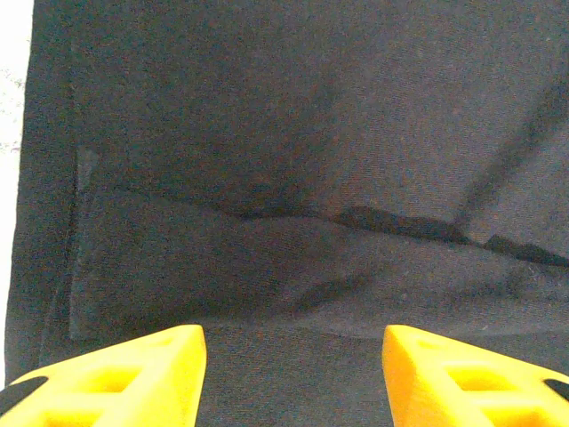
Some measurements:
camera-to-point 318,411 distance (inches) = 5.5
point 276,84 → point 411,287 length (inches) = 3.7
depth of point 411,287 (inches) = 5.6
